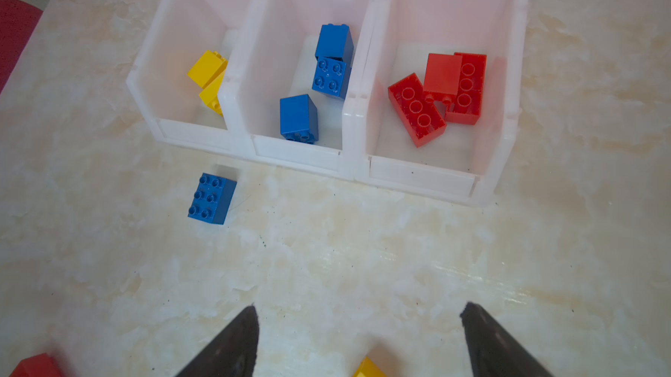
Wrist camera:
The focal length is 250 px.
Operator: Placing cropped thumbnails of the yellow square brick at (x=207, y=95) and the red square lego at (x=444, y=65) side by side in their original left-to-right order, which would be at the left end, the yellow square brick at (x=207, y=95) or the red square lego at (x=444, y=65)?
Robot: the yellow square brick
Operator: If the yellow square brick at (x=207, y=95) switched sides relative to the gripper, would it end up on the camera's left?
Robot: no
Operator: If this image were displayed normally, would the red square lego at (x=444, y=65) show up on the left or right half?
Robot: right
